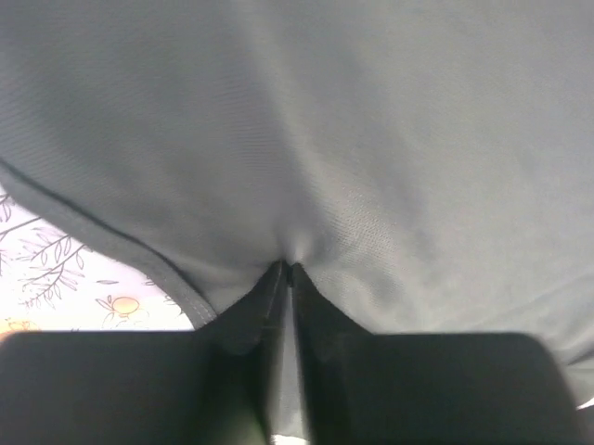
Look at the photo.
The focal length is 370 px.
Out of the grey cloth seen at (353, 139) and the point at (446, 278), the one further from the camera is the point at (446, 278).
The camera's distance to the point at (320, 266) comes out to 15.4 cm.
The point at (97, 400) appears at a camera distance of 3.0 cm.
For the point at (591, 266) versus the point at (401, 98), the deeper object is the point at (591, 266).
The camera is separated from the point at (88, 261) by 13.0 cm.
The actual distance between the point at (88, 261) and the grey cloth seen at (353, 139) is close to 10.3 cm.
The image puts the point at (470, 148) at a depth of 13.4 cm.
